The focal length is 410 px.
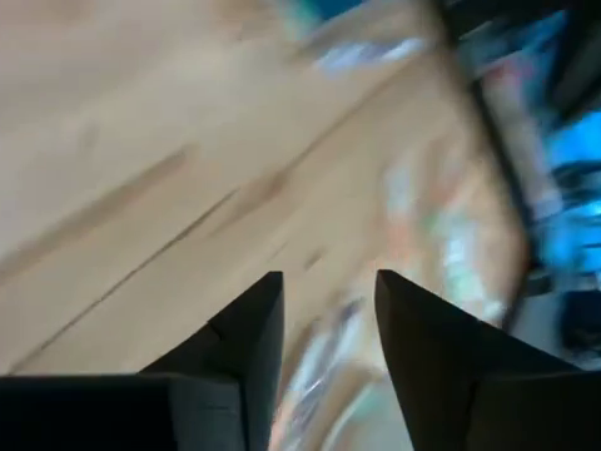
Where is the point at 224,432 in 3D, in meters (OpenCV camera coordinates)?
(-0.009, 0.026, 0.051)

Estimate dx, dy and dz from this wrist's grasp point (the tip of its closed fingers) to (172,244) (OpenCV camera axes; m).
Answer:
(-0.089, -0.006, 0.141)

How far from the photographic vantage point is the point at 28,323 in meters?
0.195

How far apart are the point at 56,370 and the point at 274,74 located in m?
0.251

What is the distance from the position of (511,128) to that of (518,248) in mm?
185

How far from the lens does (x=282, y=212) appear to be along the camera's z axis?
0.314m

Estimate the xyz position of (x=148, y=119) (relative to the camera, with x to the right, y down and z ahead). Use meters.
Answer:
(-0.094, -0.065, 0.250)

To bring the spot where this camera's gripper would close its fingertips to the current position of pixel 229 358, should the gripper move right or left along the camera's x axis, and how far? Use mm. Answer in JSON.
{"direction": "left", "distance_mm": 21}

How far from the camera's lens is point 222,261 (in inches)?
10.72

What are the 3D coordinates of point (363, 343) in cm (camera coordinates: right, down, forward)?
(5.5, 10.3, 35.6)

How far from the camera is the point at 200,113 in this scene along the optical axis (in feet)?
0.904

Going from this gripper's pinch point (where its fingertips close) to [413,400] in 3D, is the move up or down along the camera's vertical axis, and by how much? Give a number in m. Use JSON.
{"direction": "down", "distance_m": 0.017}

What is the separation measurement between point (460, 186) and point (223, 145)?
34.8 centimetres

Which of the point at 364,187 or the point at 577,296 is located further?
the point at 577,296

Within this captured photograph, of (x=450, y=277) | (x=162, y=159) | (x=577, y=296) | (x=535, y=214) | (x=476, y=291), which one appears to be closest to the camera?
(x=162, y=159)

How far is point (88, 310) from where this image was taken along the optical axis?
214 millimetres

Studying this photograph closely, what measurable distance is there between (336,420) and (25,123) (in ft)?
0.945

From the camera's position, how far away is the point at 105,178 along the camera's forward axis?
228 millimetres

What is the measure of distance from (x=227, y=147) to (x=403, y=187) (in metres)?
0.216

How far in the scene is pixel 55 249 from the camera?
20.7cm

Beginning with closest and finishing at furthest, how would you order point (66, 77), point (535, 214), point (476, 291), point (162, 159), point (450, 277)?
point (66, 77)
point (162, 159)
point (450, 277)
point (476, 291)
point (535, 214)

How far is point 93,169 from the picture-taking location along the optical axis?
22.4cm

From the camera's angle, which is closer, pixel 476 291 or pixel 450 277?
pixel 450 277

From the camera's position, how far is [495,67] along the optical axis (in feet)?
1.858

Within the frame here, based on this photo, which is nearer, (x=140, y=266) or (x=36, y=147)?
(x=36, y=147)

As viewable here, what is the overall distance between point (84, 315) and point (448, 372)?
0.660 ft

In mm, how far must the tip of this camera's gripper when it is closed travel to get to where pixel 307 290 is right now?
214
